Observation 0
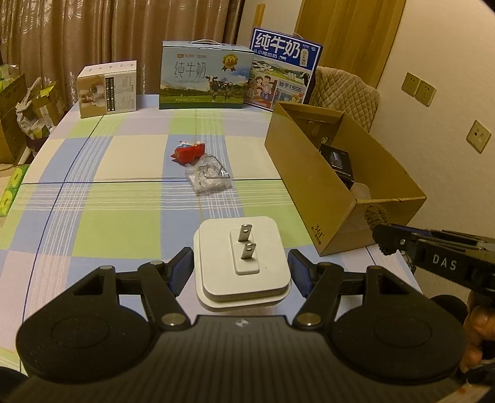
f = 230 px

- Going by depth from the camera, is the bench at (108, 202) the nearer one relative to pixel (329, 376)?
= No
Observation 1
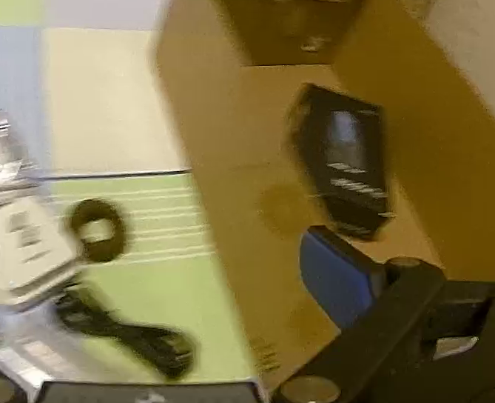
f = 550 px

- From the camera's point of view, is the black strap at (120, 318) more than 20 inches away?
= No
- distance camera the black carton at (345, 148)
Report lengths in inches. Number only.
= 17.8
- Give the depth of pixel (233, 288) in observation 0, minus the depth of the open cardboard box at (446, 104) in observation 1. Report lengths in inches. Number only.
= -13.3
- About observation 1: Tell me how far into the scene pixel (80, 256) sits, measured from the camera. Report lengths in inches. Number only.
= 13.3
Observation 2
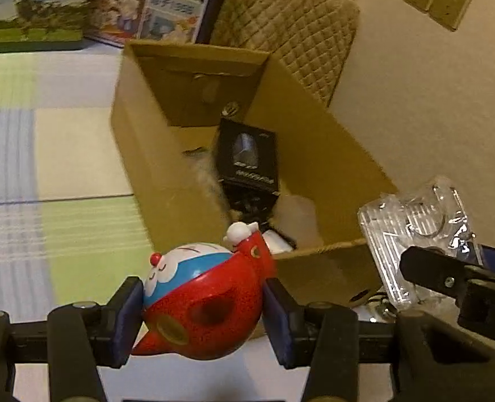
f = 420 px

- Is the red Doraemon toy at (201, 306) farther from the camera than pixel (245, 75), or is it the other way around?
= pixel (245, 75)
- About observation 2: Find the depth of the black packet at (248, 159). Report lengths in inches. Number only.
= 19.9
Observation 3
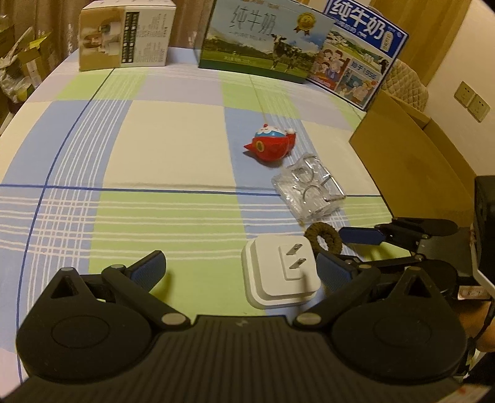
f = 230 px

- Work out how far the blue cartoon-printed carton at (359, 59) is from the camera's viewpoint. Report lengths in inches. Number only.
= 18.2
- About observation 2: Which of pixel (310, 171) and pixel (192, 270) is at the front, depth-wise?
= pixel (192, 270)
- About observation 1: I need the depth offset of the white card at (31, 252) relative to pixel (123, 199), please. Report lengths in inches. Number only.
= -3.3
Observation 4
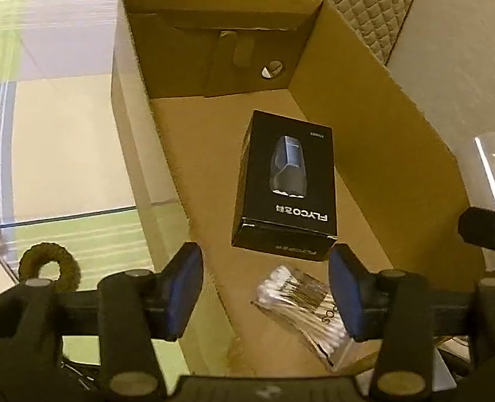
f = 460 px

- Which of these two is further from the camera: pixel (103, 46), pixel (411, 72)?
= pixel (411, 72)
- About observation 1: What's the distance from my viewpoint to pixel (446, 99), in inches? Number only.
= 17.8
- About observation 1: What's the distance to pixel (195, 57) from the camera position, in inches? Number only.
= 16.0
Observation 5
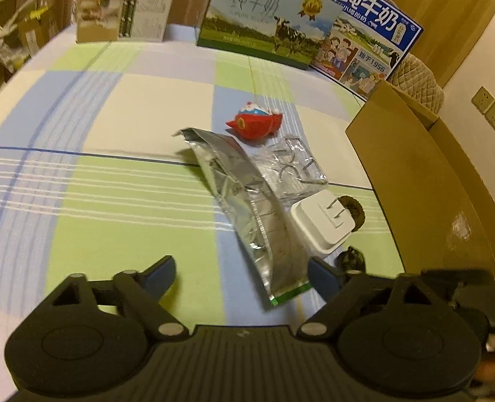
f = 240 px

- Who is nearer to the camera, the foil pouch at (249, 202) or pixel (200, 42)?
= foil pouch at (249, 202)
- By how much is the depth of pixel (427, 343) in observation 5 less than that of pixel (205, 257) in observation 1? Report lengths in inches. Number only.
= 14.1
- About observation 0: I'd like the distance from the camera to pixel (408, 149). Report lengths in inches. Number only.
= 30.5
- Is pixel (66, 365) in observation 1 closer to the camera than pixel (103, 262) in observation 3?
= No
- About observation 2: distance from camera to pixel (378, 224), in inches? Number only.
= 9.5
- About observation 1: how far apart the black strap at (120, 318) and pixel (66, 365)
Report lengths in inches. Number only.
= 1.8
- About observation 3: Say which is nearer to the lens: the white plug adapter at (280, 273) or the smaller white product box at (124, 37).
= white plug adapter
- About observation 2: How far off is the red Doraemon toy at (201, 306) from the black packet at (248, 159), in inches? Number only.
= 15.1
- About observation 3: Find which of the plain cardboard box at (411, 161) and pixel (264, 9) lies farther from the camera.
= pixel (264, 9)
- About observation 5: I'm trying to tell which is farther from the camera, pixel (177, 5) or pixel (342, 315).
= pixel (177, 5)
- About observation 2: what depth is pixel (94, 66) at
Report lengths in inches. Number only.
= 25.1
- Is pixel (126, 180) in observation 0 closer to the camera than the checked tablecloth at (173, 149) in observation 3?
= No
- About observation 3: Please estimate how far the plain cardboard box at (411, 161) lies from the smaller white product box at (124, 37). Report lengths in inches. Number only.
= 20.5
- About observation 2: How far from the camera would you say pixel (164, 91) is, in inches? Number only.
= 20.9
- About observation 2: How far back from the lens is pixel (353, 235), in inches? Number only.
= 18.4
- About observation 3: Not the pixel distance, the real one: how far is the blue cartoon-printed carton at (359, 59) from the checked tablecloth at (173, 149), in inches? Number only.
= 20.7
